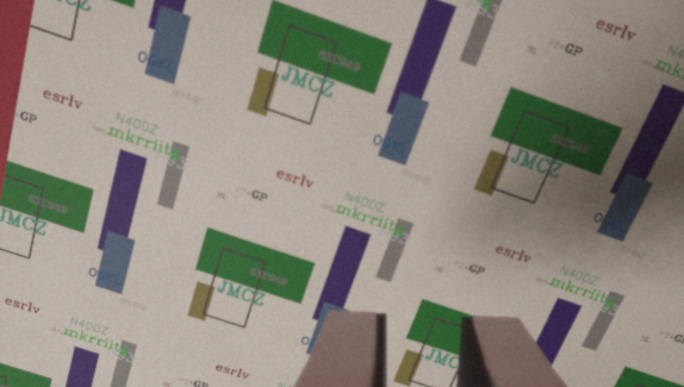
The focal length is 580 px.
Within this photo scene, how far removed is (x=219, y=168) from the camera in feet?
0.50

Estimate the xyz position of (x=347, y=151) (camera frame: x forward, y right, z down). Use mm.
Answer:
(148, 1, -11)

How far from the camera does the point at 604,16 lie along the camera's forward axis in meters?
0.13

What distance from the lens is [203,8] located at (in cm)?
14.1

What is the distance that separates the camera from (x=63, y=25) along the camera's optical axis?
0.475ft

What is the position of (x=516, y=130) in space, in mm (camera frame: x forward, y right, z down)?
(143, 44, -16)

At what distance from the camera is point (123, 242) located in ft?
0.53

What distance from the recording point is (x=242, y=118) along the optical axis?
0.15 metres

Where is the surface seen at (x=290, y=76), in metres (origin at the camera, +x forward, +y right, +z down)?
(0.144, -0.013, -0.029)

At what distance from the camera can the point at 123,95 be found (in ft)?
0.49

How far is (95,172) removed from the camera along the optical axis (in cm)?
15.5

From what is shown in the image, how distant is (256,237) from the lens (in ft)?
0.51
